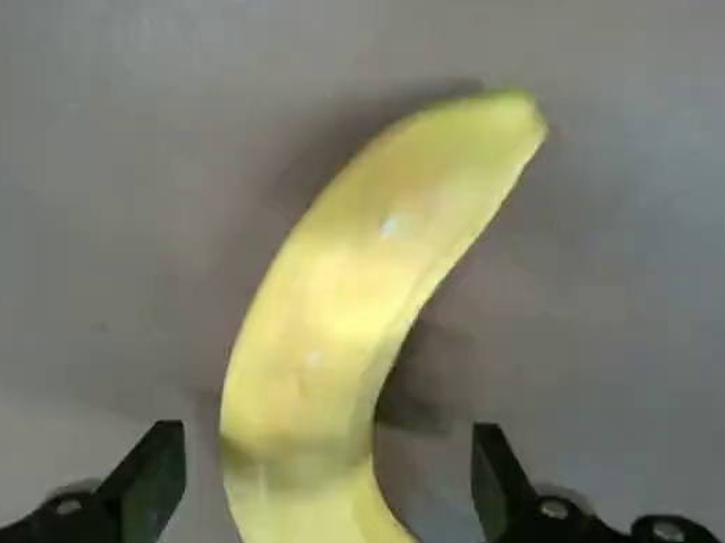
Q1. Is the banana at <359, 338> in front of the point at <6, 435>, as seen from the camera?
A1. yes

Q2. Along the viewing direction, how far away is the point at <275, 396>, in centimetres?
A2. 13.0 centimetres

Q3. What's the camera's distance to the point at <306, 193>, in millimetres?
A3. 141 millimetres

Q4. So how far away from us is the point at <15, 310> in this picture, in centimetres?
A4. 15.7 centimetres

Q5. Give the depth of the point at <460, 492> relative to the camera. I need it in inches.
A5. 6.7 inches

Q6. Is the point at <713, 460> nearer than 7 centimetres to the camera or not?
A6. no

